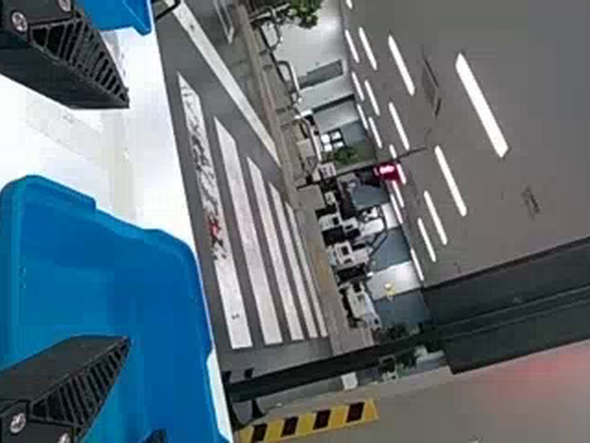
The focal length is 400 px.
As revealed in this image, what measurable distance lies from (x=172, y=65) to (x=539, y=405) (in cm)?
333.2

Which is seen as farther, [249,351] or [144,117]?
[249,351]

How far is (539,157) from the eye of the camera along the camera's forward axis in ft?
12.12

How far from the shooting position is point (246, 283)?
3.23m

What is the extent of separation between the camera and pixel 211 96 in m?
4.08

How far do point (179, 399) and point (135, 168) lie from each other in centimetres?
30.8

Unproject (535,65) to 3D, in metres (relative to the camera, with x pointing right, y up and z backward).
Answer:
(1.915, 1.247, -3.264)

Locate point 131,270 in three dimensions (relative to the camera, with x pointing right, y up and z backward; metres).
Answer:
(-0.171, -0.051, -0.410)

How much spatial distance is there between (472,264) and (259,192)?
4.12m

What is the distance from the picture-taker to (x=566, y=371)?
200.0 centimetres

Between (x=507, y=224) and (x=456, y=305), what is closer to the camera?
(x=456, y=305)

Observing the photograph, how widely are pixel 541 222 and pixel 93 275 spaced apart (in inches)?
176.61

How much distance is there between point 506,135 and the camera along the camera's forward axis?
4144 mm

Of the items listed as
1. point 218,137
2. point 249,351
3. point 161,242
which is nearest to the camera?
point 161,242

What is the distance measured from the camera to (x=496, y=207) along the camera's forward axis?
501.8 centimetres

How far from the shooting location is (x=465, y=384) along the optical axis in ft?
6.87

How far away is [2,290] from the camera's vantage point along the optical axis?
21.0 cm

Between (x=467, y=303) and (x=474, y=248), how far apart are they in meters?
5.34

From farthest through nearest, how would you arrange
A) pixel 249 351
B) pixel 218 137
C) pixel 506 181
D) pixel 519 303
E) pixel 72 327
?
pixel 506 181 → pixel 218 137 → pixel 249 351 → pixel 519 303 → pixel 72 327

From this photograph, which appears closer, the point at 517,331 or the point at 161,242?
the point at 161,242

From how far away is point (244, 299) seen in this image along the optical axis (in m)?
3.09

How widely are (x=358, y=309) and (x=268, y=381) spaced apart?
26.229 ft

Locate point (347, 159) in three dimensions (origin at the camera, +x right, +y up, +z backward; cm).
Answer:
(113.5, 135.9, -885.2)
